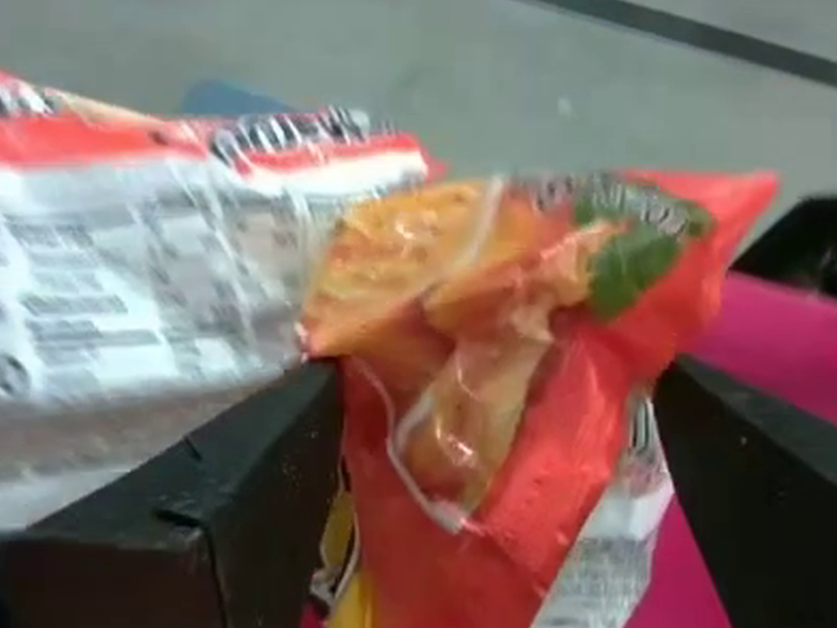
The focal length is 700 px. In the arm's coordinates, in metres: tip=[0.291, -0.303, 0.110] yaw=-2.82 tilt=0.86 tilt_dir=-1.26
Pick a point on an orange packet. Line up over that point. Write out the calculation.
Orange packet: at (498, 394)
Going straight down, the gripper lands at: (516, 394)
Error right in the picture ~ -0.003 m
Error up in the picture ~ -0.003 m
Picture right, in the arm's axes = (cos(yaw), sin(yaw)) = (cos(-2.82), sin(-2.82)) = (-0.949, -0.316)
Picture up, in the arm's axes = (-sin(yaw), cos(yaw)) = (0.316, -0.949)
Move = error right * picture right + error up * picture up = -0.003 * (-0.949, -0.316) + (-0.003) * (0.316, -0.949) = (0.002, 0.004) m
New position = tip + move = (0.291, -0.303) + (0.002, 0.004) = (0.293, -0.299) m
Distance to move = sqrt(0.002**2 + 0.004**2) = 0.004 m
Lined up before the move (within 0.02 m)? 0.004 < 0.02, so yes
